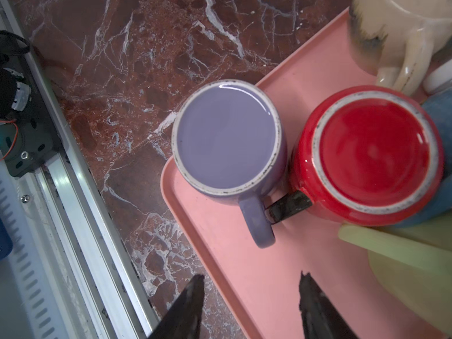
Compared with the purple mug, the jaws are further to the right in the image.
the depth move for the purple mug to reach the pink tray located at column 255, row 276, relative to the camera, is farther
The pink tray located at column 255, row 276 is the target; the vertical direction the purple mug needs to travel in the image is down.
